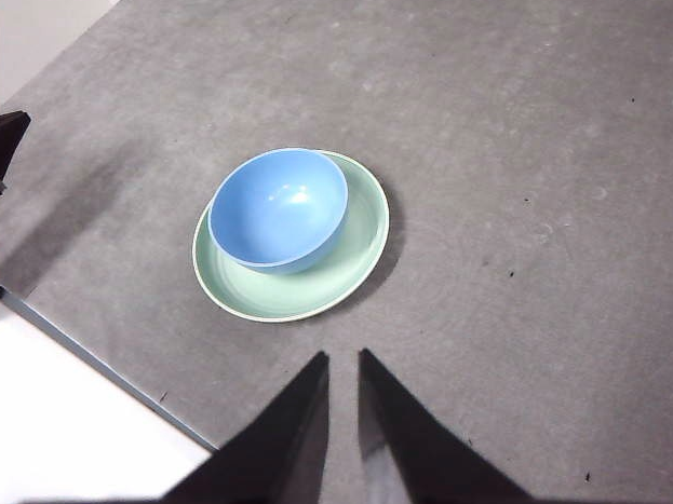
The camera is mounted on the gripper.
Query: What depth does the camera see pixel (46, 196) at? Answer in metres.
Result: 0.604 m
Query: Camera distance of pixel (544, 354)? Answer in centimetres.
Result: 38.8 cm
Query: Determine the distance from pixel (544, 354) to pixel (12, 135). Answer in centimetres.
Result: 51.8 cm
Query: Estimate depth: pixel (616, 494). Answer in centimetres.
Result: 33.2 cm
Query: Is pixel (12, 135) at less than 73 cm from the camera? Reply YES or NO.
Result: YES
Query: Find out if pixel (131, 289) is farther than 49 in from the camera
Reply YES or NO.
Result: NO
